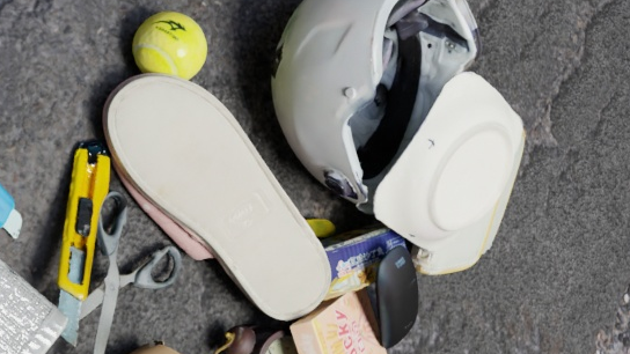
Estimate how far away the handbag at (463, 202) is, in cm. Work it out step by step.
Edge pixels: (494, 129), (443, 274)
Actual span across the line of sight ≈ 15.9 cm
Span in the image = √((494 − 443)² + (274 − 129)²) = 154 px
Focal length ≈ 1060 px
Depth = focal length × actual span / span in the image = 1060 × 15.9 / 154 = 109.4 cm
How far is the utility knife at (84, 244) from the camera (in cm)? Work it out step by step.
Edge pixels: (96, 143), (67, 340)
Actual span across the line of sight ≈ 16.4 cm
Span in the image = √((96 − 67)² + (340 − 143)²) = 199 px
Depth = focal length × actual span / span in the image = 1060 × 16.4 / 199 = 87.4 cm
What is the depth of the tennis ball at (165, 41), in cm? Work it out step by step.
Edge pixels: (131, 45), (207, 45)
Actual span across the line of sight ≈ 6.8 cm
Span in the image = 207 − 131 = 76 px
Depth = focal length × actual span / span in the image = 1060 × 6.8 / 76 = 94.8 cm
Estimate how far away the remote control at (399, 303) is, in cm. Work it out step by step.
Edge pixels: (392, 248), (400, 341)
Actual span across the line of sight ≈ 9.2 cm
Span in the image = √((400 − 392)² + (341 − 248)²) = 93 px
Depth = focal length × actual span / span in the image = 1060 × 9.2 / 93 = 104.9 cm
